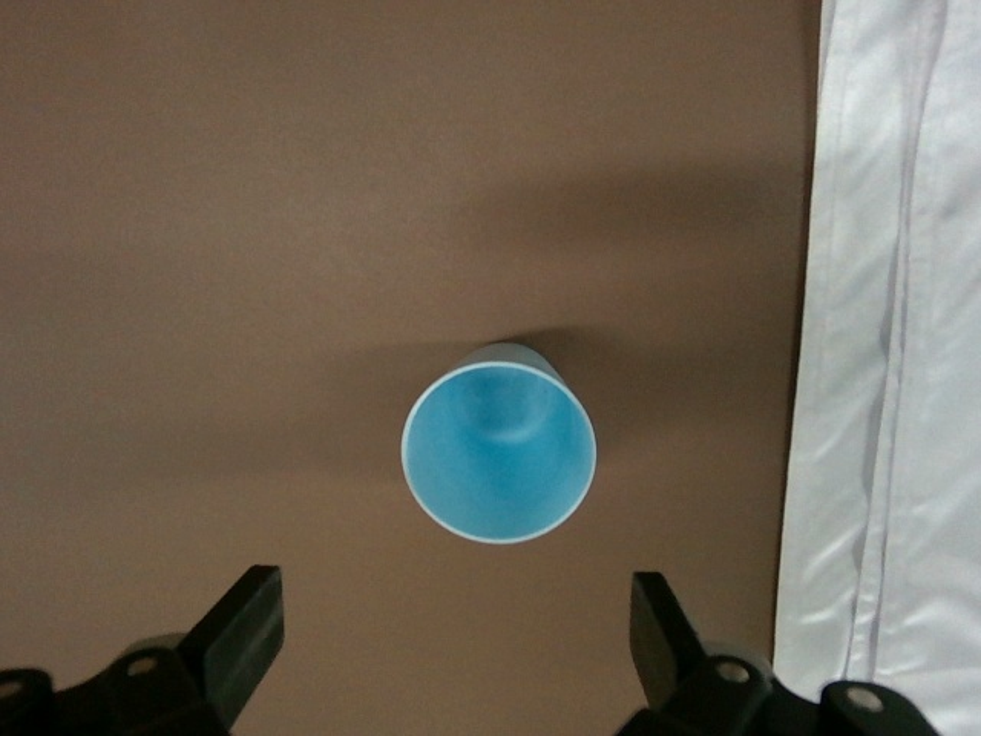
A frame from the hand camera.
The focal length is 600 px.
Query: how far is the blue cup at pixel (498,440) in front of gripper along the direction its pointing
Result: It's 15.8 cm.
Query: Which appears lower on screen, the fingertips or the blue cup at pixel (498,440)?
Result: In the photo, the fingertips appear lower than the blue cup at pixel (498,440).
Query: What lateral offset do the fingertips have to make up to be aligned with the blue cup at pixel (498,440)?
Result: 1.2 cm to the right to line up with the blue cup at pixel (498,440).
